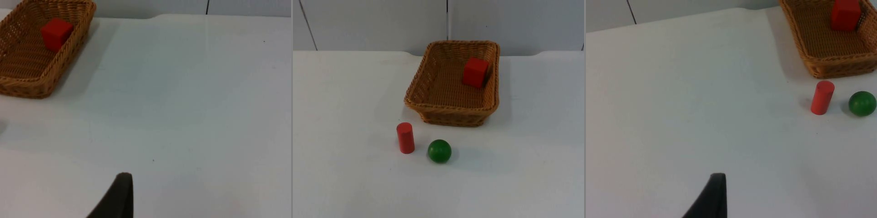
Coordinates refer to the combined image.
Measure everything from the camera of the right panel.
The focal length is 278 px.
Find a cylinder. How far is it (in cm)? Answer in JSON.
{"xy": [822, 97], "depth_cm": 47.3}
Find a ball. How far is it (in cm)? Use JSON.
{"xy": [862, 103], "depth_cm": 48.3}
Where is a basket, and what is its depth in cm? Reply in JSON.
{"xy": [840, 64], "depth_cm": 53.4}
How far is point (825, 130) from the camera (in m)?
0.485
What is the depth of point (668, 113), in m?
0.524
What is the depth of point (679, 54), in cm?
63.5
